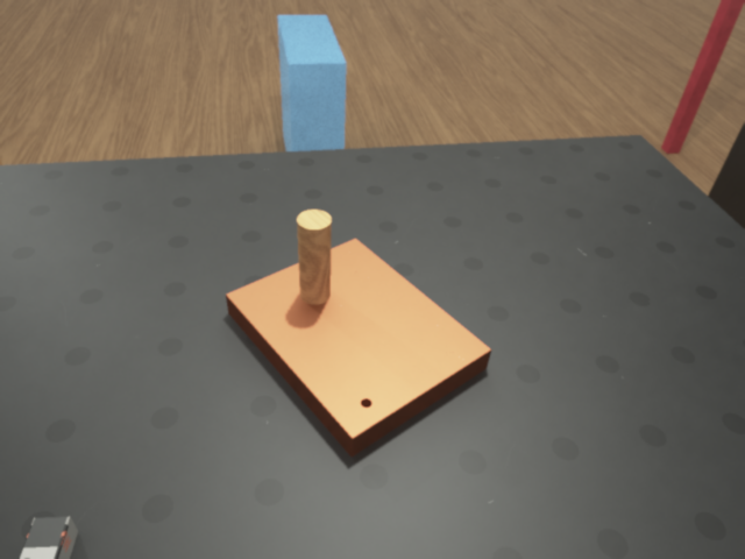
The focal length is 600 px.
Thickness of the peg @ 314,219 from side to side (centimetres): 2.1 centimetres
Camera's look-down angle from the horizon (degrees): 41°
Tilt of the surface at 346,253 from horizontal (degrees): 0°
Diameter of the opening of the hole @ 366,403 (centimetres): 0.7 centimetres
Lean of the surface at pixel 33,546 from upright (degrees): 90°
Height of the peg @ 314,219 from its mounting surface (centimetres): 6.3 centimetres
